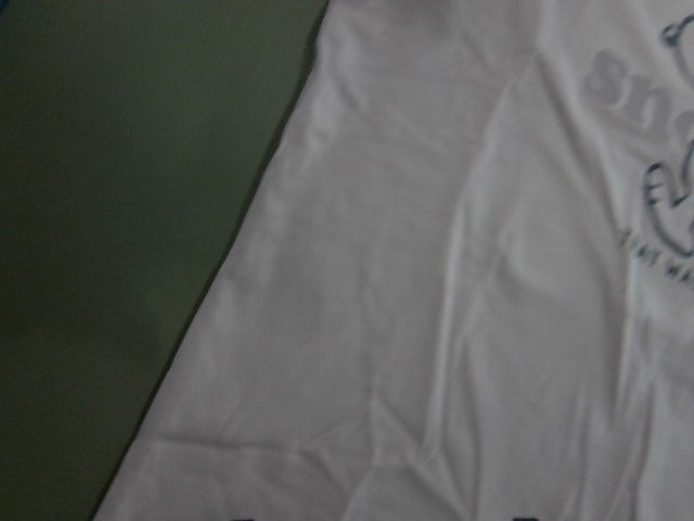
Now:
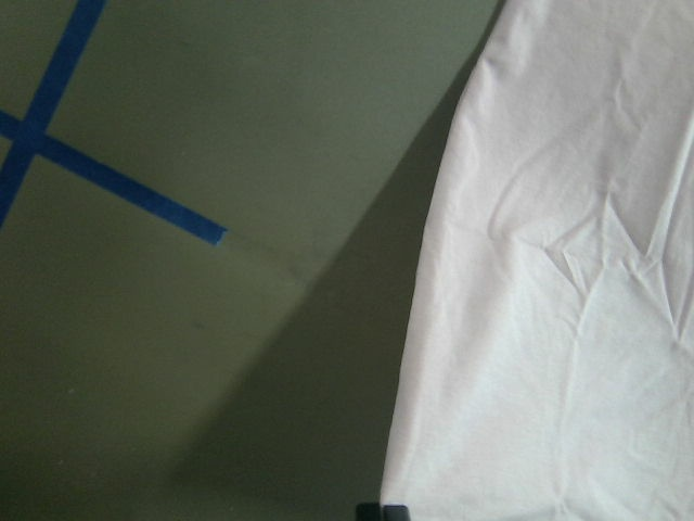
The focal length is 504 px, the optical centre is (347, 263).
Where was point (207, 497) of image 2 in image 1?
out of view
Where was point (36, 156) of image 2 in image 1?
out of view
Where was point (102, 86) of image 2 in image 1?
out of view
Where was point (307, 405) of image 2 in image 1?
out of view
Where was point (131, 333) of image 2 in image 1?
out of view
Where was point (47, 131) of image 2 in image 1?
out of view
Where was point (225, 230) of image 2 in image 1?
out of view
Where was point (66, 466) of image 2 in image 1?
out of view
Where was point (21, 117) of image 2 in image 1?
out of view
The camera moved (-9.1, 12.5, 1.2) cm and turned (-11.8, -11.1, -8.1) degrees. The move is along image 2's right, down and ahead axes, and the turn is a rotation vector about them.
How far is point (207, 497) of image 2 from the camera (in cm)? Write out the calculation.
Same point in image 1: out of view, so can't triangulate
Depth by eye ≈ 26.9 cm
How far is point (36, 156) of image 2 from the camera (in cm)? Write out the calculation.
Same point in image 1: out of view, so can't triangulate
Depth by eye ≈ 22.9 cm
